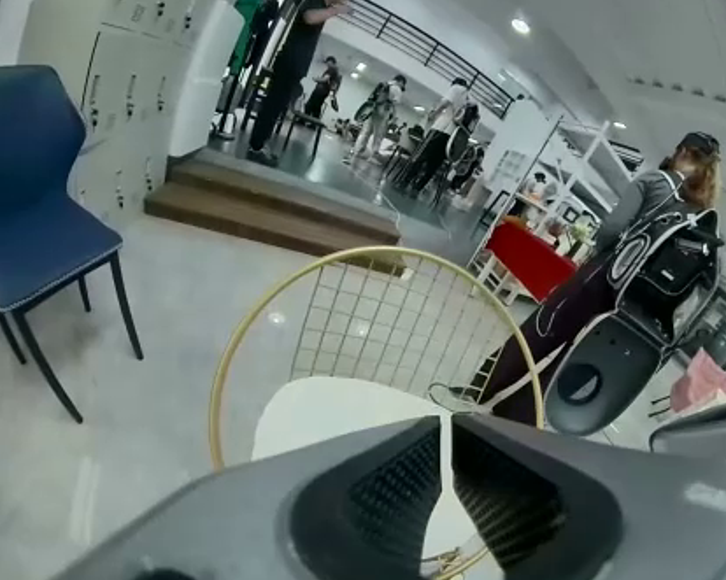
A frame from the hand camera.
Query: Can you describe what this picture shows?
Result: A gripper is held over a seat with a round gold frame in a bright indoor space, with several people standing around in the background.
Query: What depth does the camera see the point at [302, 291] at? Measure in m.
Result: Its depth is about 1.44m.
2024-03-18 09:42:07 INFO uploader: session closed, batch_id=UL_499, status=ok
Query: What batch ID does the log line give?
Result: The batch ID is UL_499.
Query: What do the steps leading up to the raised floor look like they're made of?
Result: They look like they're made of wood.
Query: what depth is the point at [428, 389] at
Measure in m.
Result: 1.15m or so.
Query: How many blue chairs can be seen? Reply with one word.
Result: One
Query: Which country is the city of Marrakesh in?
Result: Marrakesh is in Morocco.
